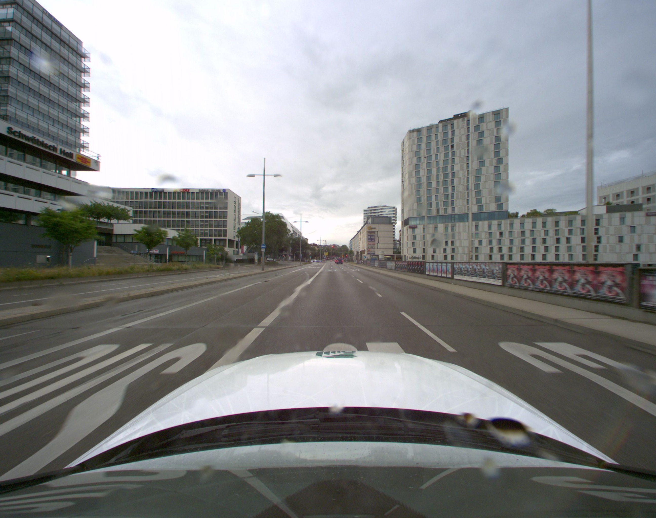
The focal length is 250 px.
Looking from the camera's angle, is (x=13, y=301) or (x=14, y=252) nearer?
(x=13, y=301)

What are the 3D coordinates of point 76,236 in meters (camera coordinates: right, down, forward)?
(-21.92, -1.76, 21.01)

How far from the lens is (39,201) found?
109 ft

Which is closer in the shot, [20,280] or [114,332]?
[114,332]

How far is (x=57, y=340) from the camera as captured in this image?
488cm

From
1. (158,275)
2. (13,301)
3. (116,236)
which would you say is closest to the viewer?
(13,301)

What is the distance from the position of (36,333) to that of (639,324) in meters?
12.7

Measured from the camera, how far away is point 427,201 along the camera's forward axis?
727 inches

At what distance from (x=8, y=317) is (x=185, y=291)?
614 cm

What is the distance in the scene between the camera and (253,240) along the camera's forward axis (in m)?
79.2

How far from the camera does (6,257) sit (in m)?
31.1

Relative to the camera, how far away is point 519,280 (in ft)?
28.6

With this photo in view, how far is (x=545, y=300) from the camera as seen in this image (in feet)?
25.1

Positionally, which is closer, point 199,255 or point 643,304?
point 643,304

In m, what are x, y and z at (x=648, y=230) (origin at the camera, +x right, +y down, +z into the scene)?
(97.70, -8.27, 75.84)

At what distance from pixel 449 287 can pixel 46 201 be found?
5148cm

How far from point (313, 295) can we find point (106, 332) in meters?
6.64

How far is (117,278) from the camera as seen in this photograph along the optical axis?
22.8m

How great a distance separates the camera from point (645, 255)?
76040 millimetres

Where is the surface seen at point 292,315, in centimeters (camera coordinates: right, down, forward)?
(-111, 158, 679)

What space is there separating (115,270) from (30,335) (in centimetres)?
2290

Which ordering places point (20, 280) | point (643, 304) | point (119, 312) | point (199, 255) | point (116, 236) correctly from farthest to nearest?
point (199, 255), point (116, 236), point (20, 280), point (119, 312), point (643, 304)

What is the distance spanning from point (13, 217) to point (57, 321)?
48047 mm
